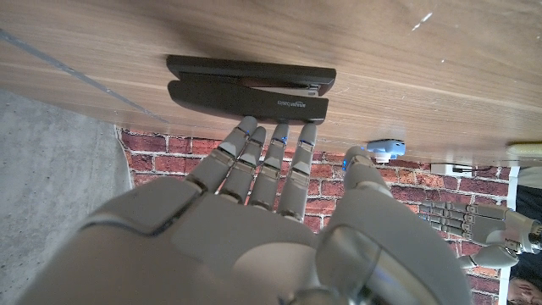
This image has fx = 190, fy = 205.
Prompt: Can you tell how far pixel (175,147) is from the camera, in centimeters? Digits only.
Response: 77.2

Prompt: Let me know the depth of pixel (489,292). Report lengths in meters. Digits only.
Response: 1.019

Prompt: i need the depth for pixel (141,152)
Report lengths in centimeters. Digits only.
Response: 75.4

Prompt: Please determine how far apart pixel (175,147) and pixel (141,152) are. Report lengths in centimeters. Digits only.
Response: 13.1

